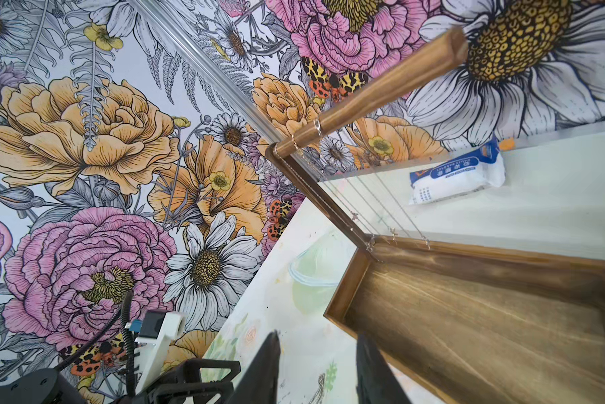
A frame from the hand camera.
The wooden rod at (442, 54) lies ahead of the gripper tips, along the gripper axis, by 0.07 m.
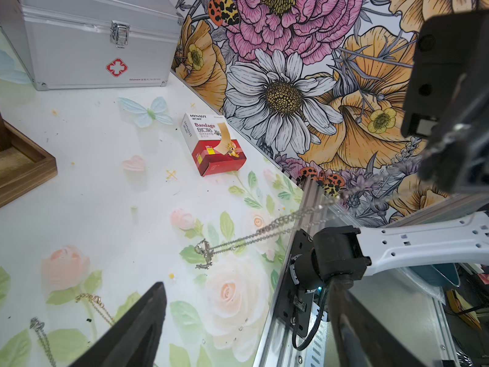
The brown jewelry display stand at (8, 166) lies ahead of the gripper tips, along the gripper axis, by 0.19 m.
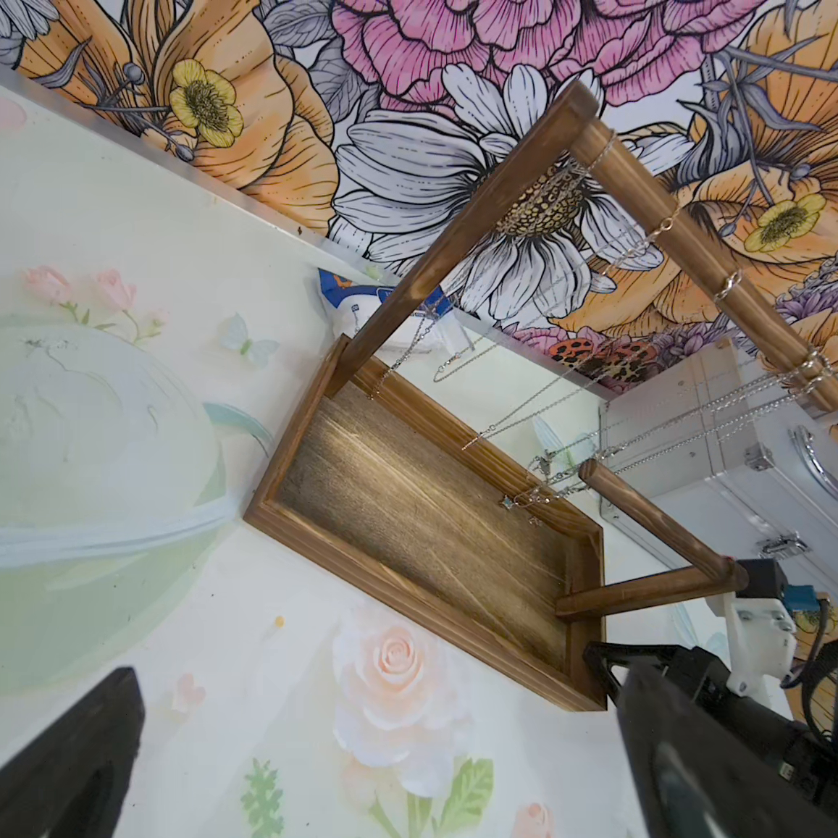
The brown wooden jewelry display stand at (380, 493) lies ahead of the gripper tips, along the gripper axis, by 0.25 m.
